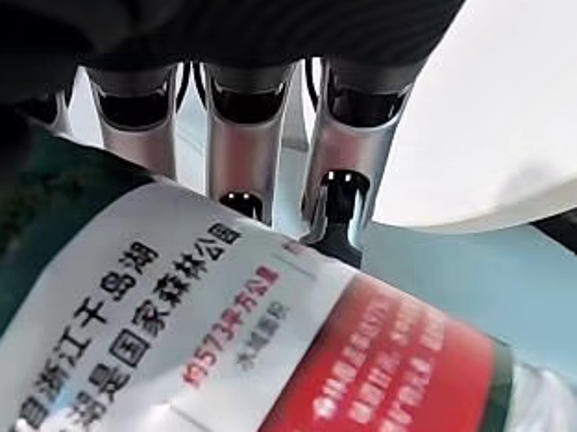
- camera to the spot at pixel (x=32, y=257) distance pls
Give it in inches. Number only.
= 2.9
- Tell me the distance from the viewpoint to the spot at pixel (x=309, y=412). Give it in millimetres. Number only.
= 69
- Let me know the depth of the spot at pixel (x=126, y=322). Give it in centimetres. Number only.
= 7.1
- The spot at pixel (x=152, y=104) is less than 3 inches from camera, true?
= no
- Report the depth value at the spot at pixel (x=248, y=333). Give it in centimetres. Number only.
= 7.3
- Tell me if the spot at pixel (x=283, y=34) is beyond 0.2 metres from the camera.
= no
